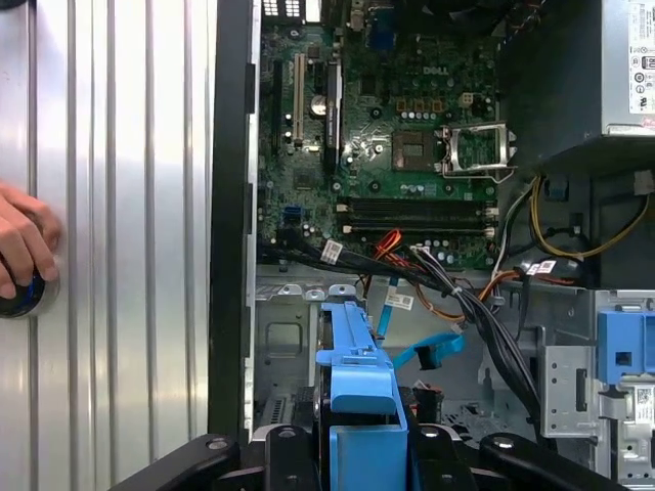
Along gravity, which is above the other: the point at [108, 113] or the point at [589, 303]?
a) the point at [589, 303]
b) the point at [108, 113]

a

